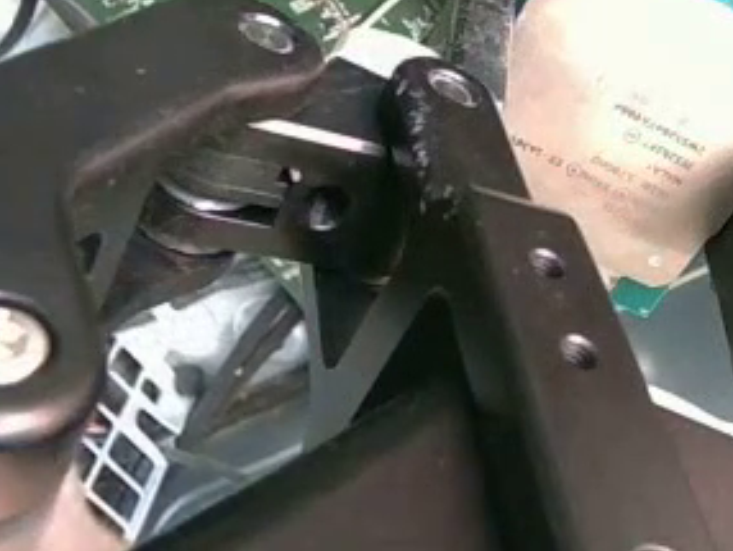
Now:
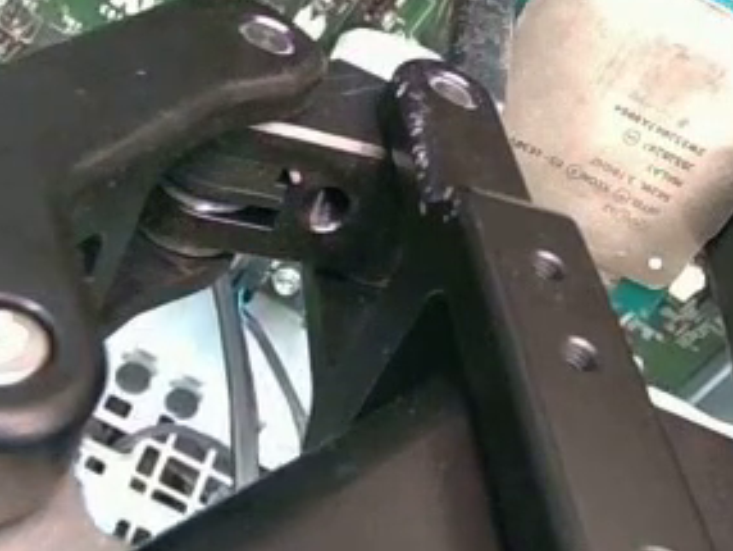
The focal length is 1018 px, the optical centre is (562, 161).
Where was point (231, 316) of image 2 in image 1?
hidden
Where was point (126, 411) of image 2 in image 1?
out of view
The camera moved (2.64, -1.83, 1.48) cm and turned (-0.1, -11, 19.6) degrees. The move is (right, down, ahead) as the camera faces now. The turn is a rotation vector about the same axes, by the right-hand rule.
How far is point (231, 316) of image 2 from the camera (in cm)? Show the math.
Same point in image 1: hidden, so can't triangulate
Depth: about 25.4 cm
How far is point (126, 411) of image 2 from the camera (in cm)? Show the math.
Same point in image 1: out of view, so can't triangulate
Depth: about 31.1 cm
